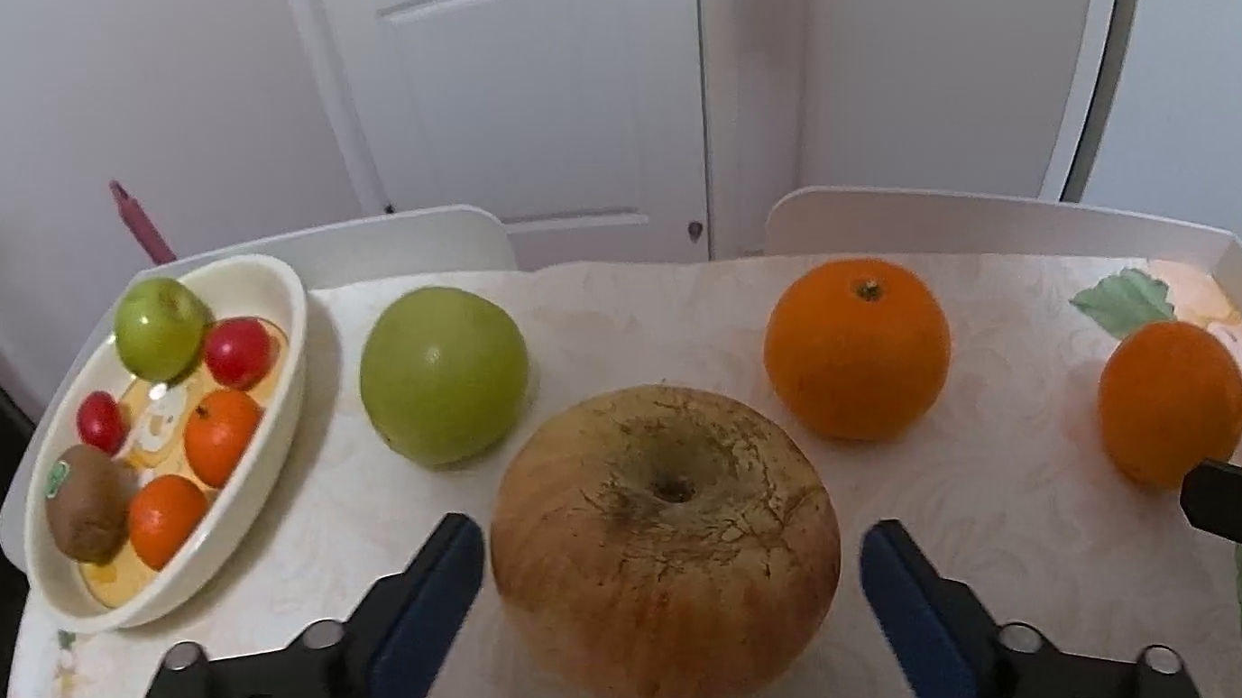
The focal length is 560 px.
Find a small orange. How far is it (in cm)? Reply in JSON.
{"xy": [856, 346], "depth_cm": 14.2}
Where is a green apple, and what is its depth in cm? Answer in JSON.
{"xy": [445, 358], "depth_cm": 14.3}
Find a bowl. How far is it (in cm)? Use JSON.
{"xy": [250, 285], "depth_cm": 21.0}
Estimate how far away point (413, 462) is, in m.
0.17
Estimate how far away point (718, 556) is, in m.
0.08
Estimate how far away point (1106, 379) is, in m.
0.15
